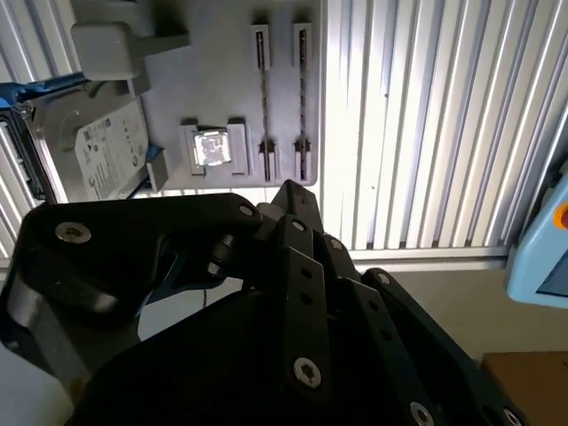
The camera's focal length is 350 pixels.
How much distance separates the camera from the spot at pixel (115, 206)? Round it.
roughly 9 cm
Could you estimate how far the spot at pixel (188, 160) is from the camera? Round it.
roughly 36 cm
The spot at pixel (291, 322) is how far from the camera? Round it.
roughly 7 cm
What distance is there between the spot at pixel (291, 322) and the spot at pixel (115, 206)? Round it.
roughly 5 cm
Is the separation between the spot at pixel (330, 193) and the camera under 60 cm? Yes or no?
yes
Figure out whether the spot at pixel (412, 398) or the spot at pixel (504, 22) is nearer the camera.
the spot at pixel (412, 398)
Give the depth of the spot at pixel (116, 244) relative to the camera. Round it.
roughly 8 cm
